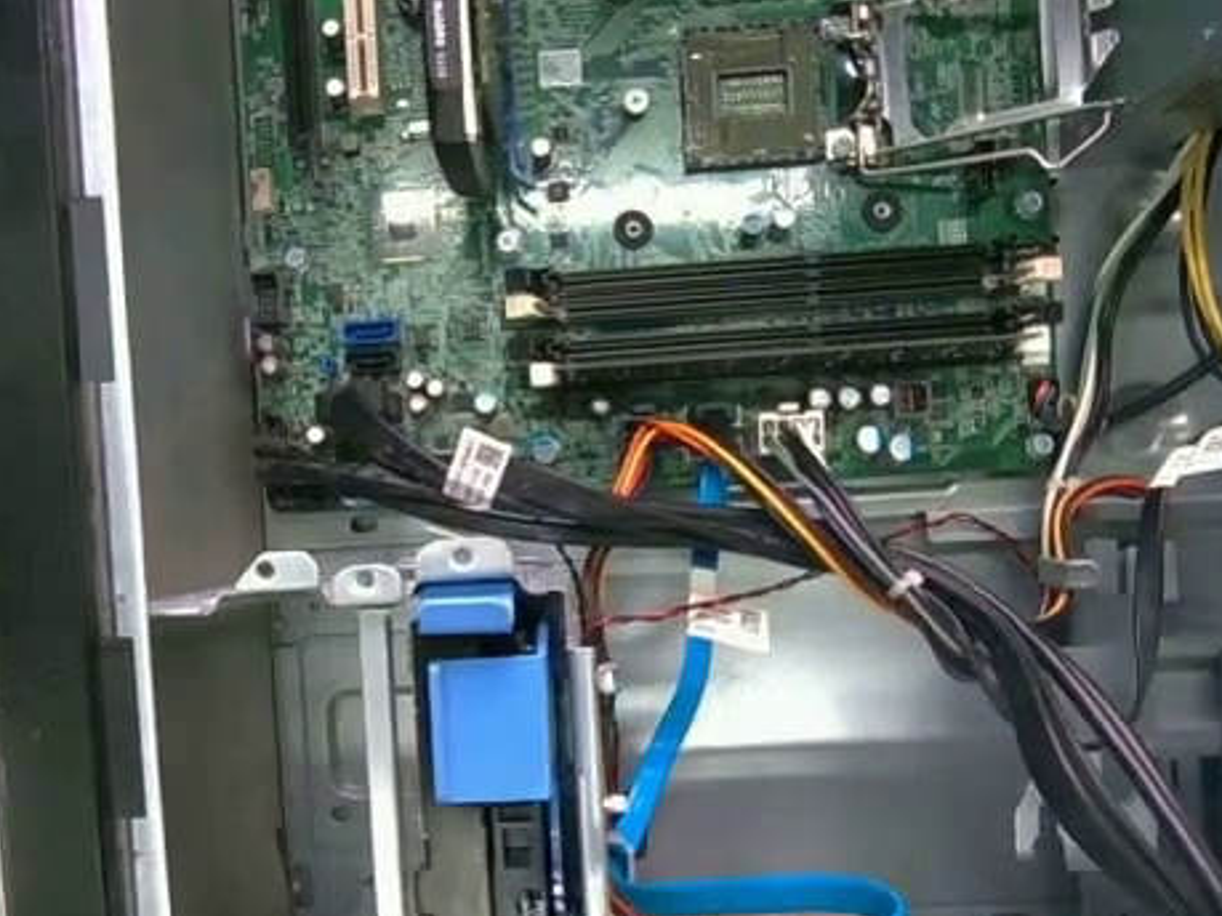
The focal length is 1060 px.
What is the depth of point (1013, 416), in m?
0.321
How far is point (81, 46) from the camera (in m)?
0.183
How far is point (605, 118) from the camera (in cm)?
32.8
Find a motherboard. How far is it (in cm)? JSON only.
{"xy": [563, 206], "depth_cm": 32.9}
